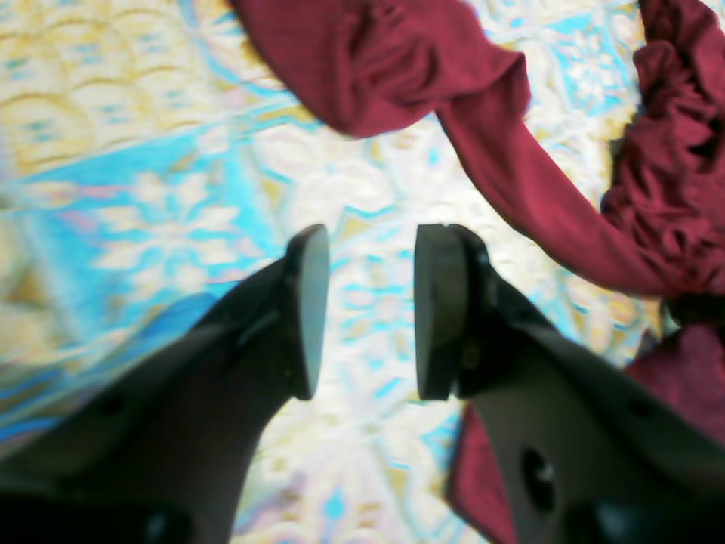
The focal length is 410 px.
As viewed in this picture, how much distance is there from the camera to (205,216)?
0.211 m

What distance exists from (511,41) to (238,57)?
0.696ft

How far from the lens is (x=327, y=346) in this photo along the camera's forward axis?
228mm

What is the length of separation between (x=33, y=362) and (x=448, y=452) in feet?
0.715

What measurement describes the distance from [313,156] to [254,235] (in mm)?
58

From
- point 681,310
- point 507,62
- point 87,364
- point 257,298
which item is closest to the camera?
point 257,298

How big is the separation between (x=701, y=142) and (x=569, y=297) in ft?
0.731

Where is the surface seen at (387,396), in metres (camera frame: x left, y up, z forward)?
(-0.015, -0.073, 0.240)

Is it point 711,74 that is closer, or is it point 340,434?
point 340,434

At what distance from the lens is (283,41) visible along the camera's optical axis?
23.6 centimetres

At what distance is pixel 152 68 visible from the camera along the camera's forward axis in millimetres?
210

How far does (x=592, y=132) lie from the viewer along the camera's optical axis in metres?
0.344

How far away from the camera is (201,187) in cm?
21.2

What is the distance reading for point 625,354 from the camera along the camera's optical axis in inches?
13.05

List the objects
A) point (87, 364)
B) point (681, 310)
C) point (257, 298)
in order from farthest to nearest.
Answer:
point (681, 310) > point (87, 364) > point (257, 298)

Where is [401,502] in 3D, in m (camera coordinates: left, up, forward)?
(-0.023, -0.133, 0.235)

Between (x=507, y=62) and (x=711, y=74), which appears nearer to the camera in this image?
(x=507, y=62)

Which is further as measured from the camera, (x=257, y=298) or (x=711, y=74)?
(x=711, y=74)

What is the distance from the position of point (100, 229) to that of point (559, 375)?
200mm

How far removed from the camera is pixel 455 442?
0.255 m

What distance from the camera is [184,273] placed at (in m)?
0.204

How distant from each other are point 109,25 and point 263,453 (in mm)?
223

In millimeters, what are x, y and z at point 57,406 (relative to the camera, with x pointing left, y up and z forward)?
(128, -57, 178)
